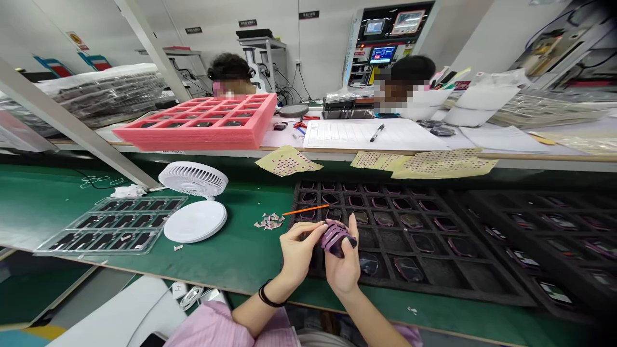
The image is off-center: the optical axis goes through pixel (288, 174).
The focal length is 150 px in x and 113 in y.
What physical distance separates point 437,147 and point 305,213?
0.365 metres

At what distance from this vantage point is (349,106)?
0.477 m

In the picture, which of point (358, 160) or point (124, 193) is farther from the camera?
point (124, 193)

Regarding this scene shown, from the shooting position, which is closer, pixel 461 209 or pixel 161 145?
pixel 161 145

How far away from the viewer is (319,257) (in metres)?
0.319

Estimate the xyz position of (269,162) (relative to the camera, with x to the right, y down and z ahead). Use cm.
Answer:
(-5.4, -4.5, 43.6)

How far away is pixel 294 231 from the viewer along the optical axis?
0.908 feet

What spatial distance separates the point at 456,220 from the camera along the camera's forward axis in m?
0.396

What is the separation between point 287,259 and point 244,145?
315 millimetres

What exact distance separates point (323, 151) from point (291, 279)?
1.062 feet

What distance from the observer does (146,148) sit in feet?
1.248

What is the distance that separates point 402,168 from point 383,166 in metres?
0.047

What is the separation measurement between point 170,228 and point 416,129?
2.432ft

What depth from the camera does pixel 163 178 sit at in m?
0.392

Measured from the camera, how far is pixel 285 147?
1.229 feet

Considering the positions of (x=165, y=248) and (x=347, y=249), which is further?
(x=165, y=248)

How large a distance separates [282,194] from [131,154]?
961 millimetres

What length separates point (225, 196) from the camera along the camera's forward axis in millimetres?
563

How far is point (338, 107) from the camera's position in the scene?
493mm

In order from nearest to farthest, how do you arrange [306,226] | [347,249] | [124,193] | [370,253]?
[347,249], [306,226], [370,253], [124,193]

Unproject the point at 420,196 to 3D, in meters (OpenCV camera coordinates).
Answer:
(0.407, 0.089, 0.476)

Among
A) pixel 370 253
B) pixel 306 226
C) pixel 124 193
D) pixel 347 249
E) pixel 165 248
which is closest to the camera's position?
pixel 347 249

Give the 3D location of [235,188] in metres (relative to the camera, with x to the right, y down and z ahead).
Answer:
(-0.218, 0.077, 0.627)
